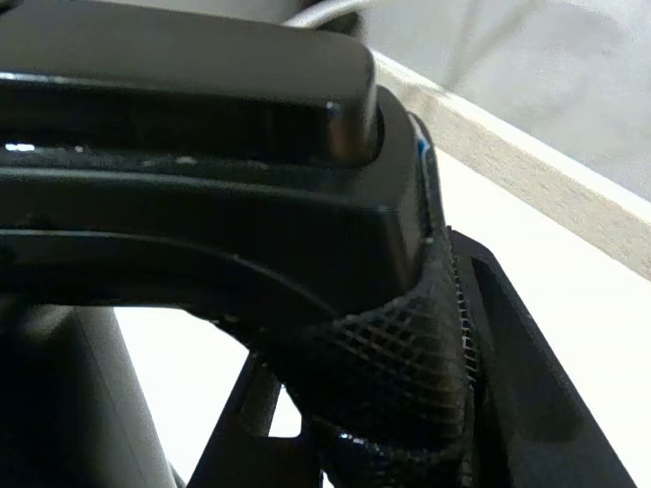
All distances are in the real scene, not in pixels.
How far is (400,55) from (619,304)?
0.31 metres

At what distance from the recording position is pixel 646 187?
0.42m

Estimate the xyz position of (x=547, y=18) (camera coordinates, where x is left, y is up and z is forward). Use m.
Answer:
(-0.168, 0.171, 0.441)

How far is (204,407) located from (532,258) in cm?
26.3

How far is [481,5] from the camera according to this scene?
0.48m

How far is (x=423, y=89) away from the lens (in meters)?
0.54

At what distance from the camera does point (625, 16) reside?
0.40m

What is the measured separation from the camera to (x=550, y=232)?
45.4 cm

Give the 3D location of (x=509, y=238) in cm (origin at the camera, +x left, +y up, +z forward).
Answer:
(-14.0, 0.3, 43.9)

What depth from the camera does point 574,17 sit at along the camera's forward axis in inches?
16.74

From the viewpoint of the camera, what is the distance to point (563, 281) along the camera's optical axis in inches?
16.00

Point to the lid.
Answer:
(124, 86)

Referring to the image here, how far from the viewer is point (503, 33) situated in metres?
0.47

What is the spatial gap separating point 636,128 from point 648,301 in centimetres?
12.6
